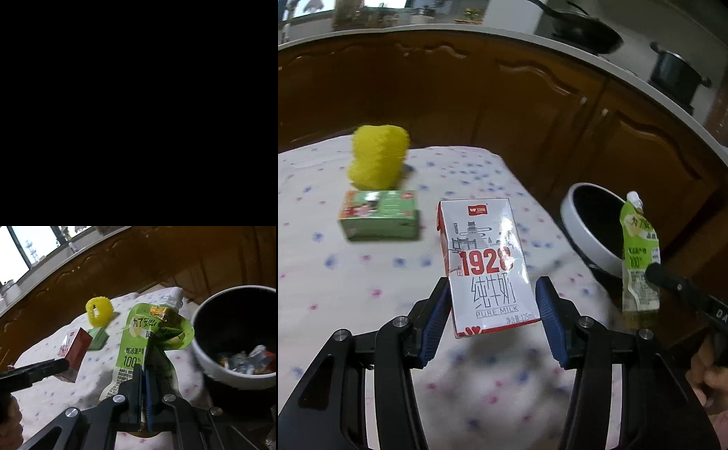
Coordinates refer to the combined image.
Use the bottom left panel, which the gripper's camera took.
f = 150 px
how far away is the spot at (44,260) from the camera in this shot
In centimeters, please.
Close to 168 cm.

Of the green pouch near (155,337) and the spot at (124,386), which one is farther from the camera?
That would be the green pouch near (155,337).

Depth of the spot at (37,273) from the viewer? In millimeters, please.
That's 1731 mm.

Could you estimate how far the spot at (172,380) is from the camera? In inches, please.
I'd say 5 in.

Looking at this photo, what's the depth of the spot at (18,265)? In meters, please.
Around 1.63 m.

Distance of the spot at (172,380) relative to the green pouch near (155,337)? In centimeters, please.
Approximately 4 cm.

